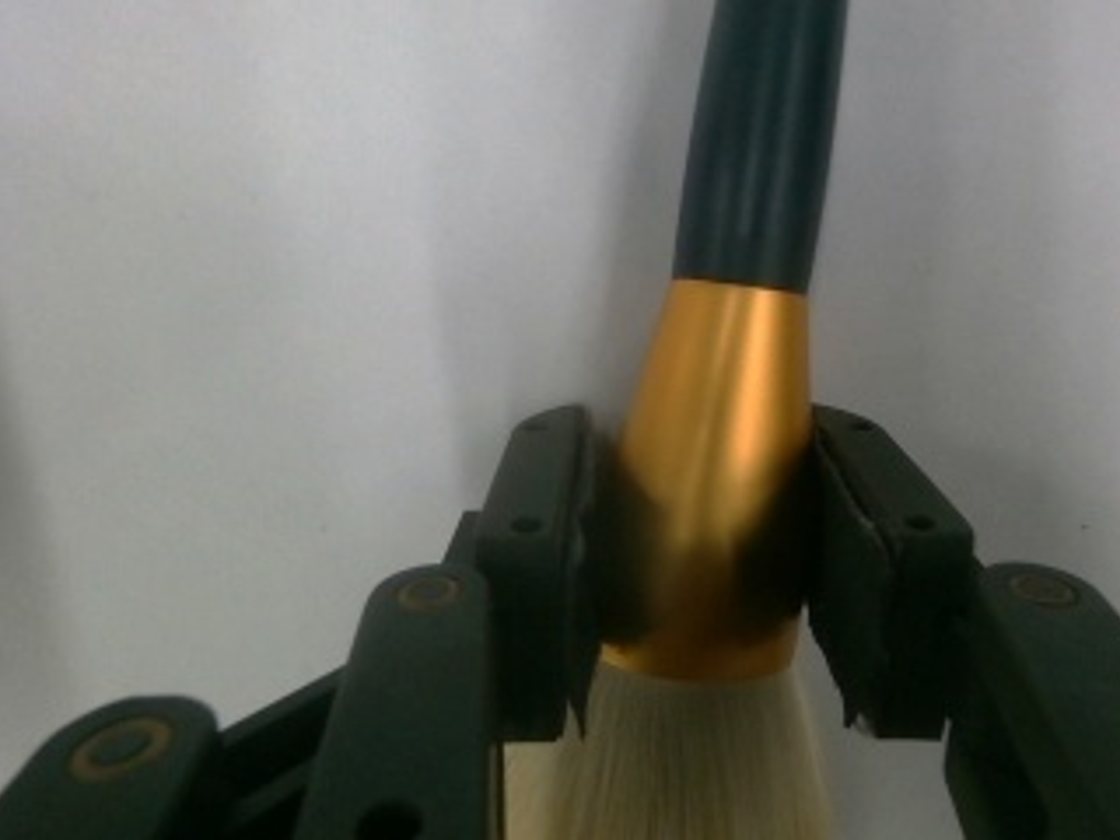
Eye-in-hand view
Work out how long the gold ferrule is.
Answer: 4.0 centimeters
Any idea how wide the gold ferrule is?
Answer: 2.1 centimeters
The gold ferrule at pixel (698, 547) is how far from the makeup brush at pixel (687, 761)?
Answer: 2.0 centimeters
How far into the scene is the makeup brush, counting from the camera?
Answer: 7.3 centimeters
